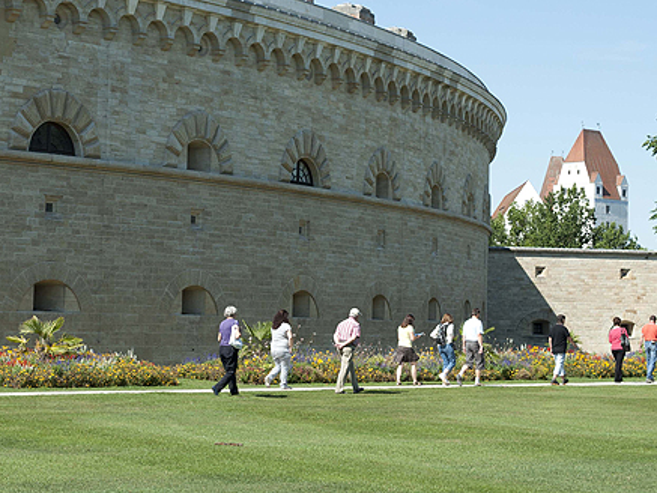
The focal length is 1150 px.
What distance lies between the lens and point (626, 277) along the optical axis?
53.4m

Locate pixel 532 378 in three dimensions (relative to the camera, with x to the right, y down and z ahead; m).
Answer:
(5.29, 3.40, 29.72)

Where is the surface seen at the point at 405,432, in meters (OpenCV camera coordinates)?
(1.01, 2.44, 15.18)

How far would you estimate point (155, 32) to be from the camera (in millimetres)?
29536

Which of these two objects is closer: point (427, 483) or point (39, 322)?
point (427, 483)

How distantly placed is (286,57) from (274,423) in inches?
722

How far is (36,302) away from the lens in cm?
2760

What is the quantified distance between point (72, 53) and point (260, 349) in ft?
28.5

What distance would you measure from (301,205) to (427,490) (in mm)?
23230

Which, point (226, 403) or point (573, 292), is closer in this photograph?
point (226, 403)

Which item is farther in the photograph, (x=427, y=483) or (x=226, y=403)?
(x=226, y=403)

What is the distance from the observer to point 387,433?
1498cm

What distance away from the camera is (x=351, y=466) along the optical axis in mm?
11722

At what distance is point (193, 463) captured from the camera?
11668 millimetres

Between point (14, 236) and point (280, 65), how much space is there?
31.7 ft

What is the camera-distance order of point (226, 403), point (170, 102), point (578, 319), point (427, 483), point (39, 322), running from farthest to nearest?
point (578, 319) > point (170, 102) > point (39, 322) > point (226, 403) > point (427, 483)

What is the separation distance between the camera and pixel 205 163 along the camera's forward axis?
30964 mm

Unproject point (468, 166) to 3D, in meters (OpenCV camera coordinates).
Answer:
(5.36, -3.09, 43.80)

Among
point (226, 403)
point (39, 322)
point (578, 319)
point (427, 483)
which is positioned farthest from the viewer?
point (578, 319)

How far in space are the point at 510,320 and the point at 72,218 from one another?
28201mm

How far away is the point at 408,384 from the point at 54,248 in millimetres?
8983

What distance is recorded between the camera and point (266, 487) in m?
10.2

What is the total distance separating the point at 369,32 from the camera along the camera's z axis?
1449 inches
